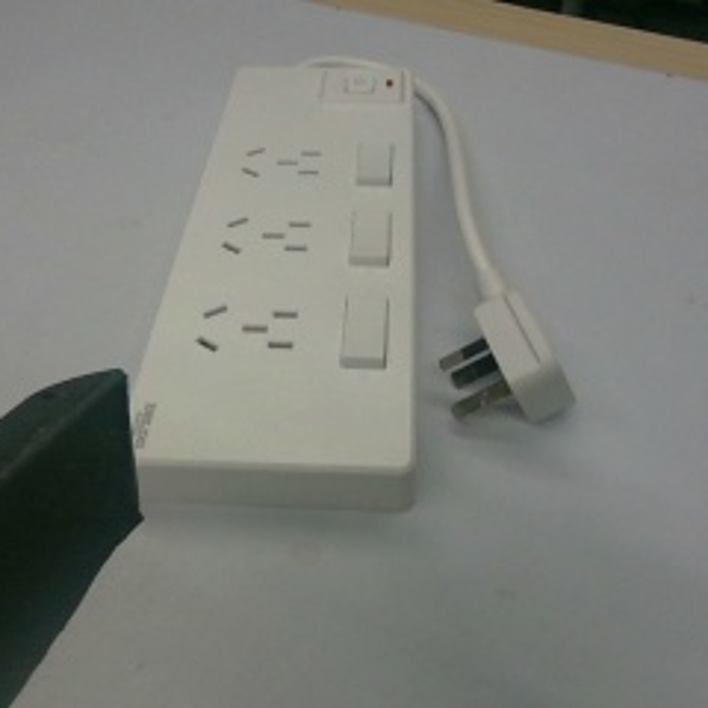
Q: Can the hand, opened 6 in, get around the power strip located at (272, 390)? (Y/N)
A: Y
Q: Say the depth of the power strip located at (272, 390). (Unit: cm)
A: 19.4
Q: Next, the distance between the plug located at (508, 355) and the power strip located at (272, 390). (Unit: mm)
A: 72
